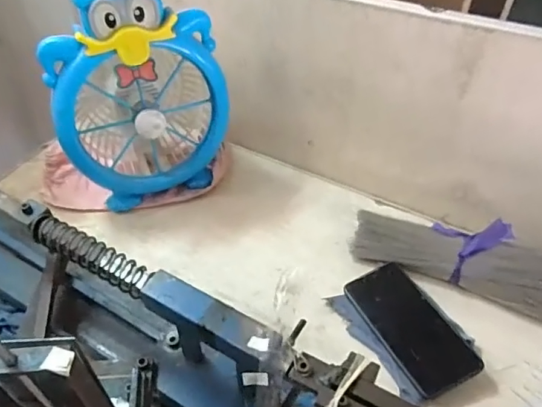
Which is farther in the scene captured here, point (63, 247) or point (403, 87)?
point (403, 87)

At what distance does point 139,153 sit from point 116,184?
98mm

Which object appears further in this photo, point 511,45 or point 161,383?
point 511,45

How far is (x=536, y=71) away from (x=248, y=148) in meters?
0.404

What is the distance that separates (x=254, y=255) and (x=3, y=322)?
1.067ft

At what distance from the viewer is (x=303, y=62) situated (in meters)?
0.665

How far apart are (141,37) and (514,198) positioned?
19.47 inches

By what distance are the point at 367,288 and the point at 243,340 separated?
0.809ft

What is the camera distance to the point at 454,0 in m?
1.300

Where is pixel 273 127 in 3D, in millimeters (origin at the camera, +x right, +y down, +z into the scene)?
(2, -114, 746)

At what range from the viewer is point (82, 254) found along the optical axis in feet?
1.451

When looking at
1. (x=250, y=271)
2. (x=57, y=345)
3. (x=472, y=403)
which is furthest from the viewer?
(x=250, y=271)

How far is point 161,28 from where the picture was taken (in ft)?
1.879

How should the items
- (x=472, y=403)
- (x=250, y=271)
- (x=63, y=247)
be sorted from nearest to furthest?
(x=63, y=247) → (x=472, y=403) → (x=250, y=271)

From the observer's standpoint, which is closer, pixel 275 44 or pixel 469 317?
pixel 469 317

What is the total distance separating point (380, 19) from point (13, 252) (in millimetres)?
529

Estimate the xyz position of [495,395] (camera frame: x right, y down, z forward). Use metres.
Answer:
(0.238, 0.205, 0.509)

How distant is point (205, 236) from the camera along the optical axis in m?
0.677

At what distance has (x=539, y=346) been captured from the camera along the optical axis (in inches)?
20.57

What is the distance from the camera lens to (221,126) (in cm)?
69.8

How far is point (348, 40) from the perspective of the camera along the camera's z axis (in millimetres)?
607

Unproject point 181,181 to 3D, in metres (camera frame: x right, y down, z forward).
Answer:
(-0.135, -0.032, 0.717)

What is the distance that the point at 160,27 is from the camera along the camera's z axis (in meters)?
0.572
